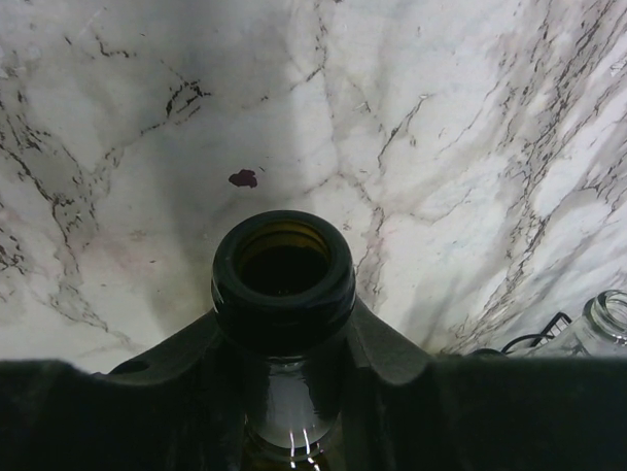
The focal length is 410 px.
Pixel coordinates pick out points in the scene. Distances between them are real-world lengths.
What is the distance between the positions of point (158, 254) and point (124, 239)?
14mm

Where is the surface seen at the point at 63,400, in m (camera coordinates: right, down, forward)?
(-0.023, 0.015, 0.036)

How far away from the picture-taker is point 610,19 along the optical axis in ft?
0.417

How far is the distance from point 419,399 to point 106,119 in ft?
0.342

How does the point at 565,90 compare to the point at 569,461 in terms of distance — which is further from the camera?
the point at 565,90

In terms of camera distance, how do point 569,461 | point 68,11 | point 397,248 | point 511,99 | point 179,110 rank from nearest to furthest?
point 569,461 → point 68,11 → point 179,110 → point 511,99 → point 397,248

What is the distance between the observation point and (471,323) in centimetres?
29.9

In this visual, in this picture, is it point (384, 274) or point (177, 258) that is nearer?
point (177, 258)

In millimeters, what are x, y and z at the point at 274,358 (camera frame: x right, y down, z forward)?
(-9, 29, 95)

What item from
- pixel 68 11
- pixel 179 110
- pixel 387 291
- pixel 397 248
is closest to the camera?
pixel 68 11

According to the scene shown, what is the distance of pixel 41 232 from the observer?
124 mm

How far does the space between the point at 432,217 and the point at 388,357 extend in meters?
0.116

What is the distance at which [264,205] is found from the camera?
14.4 cm

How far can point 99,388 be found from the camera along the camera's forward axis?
41 millimetres

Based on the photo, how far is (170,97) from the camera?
0.105 meters

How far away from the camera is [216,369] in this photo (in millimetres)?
76

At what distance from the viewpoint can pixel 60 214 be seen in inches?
4.79

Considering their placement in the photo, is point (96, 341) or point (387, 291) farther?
point (387, 291)

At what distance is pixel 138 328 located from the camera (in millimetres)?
178

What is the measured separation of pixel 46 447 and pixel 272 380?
73 mm

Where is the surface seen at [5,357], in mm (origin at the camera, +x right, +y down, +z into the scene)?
(-128, 50, 166)

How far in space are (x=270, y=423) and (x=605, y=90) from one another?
16.9 centimetres

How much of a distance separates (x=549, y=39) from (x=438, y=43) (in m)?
0.041
